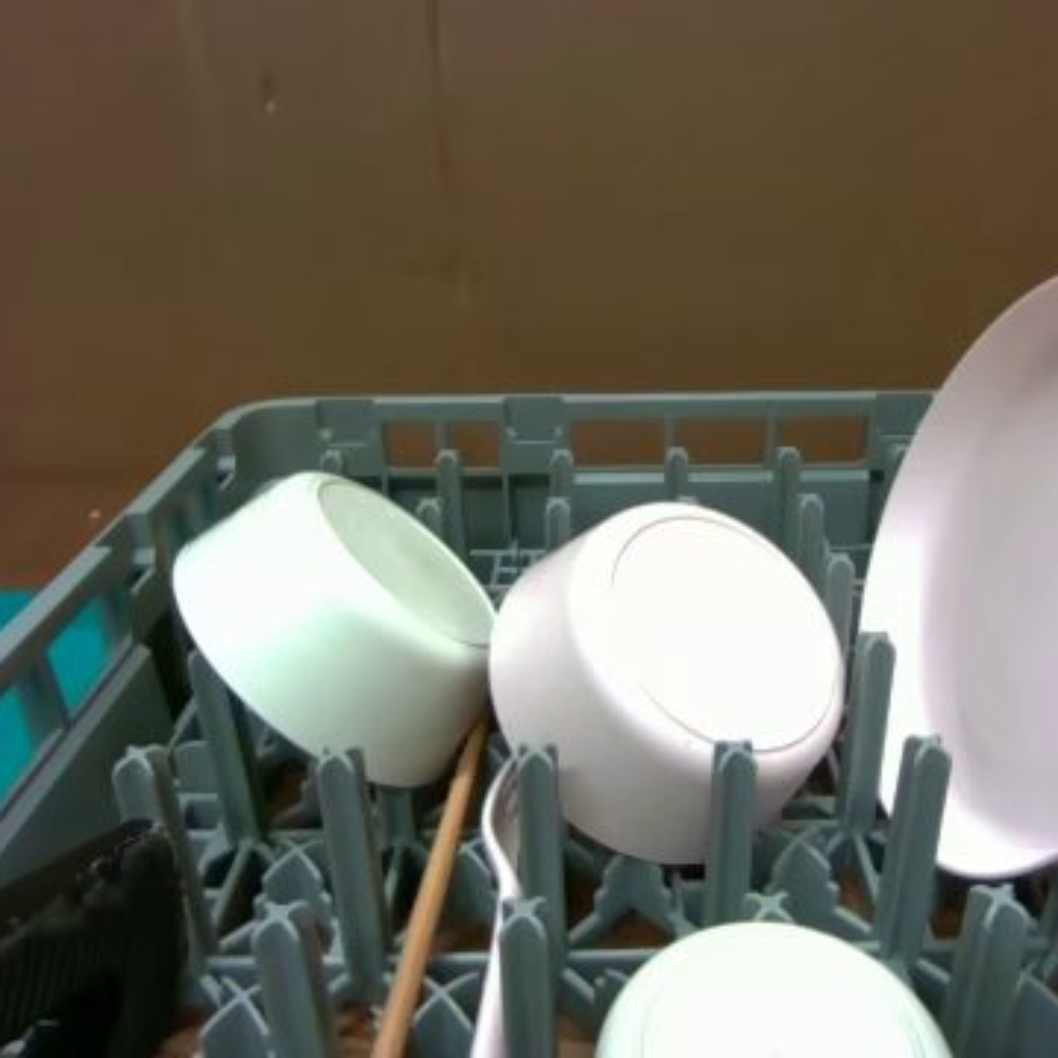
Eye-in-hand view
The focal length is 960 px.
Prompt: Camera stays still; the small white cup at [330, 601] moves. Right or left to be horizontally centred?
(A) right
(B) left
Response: (A)

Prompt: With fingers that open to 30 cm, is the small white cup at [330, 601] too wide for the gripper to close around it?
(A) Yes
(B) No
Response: (B)

